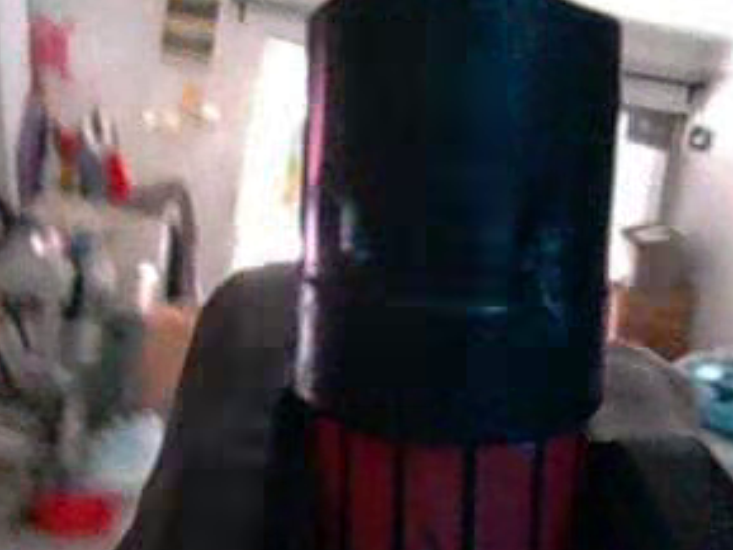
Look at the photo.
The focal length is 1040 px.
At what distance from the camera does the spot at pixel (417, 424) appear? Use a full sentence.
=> The distance between the lens and the spot at pixel (417, 424) is 0.066 m.
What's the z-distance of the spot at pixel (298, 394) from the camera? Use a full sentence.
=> Looking through the camera, the spot at pixel (298, 394) is about 0.073 m away.
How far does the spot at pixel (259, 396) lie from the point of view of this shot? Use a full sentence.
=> Along the camera's viewing axis, the spot at pixel (259, 396) is 0.073 m out.
